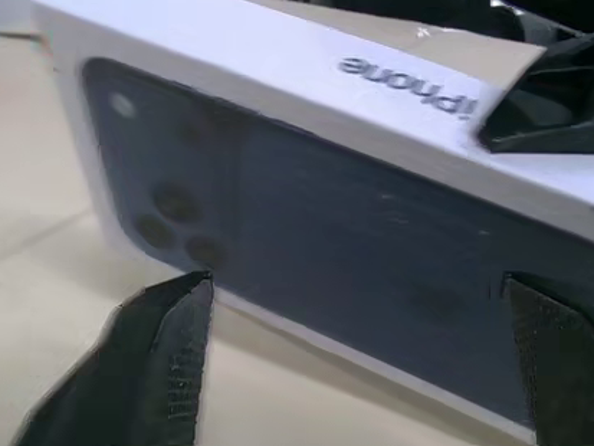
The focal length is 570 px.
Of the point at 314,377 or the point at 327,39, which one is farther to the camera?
the point at 314,377

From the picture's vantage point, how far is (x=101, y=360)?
70 mm

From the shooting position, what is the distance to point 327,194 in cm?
14.0

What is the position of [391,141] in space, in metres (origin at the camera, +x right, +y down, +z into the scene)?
(0.020, -0.017, 0.120)

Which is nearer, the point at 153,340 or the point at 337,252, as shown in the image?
the point at 153,340

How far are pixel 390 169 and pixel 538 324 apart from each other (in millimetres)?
47

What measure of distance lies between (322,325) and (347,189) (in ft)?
0.20

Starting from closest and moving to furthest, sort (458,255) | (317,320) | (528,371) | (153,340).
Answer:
(153,340), (528,371), (458,255), (317,320)

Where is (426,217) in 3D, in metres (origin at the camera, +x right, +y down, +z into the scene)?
(0.030, -0.001, 0.130)

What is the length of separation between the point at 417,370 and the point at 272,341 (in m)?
0.07

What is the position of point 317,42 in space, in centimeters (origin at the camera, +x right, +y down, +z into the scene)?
(0.5, -4.3, 13.6)

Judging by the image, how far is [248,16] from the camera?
142 mm

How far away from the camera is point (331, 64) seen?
0.13m

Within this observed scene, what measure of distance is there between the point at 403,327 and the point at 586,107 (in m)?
0.08

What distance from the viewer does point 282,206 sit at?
15.1 centimetres

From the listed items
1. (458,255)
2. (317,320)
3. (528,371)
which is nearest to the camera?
(528,371)

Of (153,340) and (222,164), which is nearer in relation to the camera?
(153,340)

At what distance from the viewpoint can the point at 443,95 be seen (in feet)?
0.41

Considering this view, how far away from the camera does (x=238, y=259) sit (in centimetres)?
17.8

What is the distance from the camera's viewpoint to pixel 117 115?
15.8 cm

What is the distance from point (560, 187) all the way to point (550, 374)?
4.0 cm

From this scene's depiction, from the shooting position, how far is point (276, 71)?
129 millimetres

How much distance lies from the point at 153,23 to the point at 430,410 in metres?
0.15
